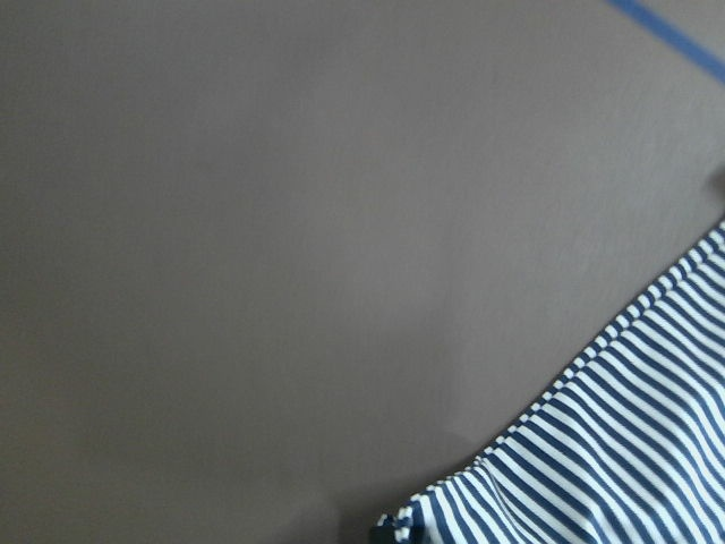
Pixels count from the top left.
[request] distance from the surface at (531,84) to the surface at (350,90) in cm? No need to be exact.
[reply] 8
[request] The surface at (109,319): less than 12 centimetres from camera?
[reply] no
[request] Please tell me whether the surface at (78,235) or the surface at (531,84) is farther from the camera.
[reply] surface at (531,84)
